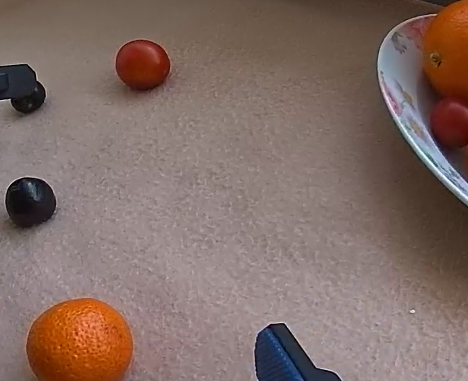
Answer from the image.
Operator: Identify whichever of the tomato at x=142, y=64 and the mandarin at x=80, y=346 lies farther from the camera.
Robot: the tomato
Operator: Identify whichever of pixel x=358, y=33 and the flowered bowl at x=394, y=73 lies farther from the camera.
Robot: pixel x=358, y=33
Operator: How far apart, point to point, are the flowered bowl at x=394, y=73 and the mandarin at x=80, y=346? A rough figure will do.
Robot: 19 centimetres
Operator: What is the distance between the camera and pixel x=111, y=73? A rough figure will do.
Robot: 26 centimetres
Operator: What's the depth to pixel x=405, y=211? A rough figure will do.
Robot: 18 centimetres
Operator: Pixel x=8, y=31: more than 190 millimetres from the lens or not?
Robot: yes
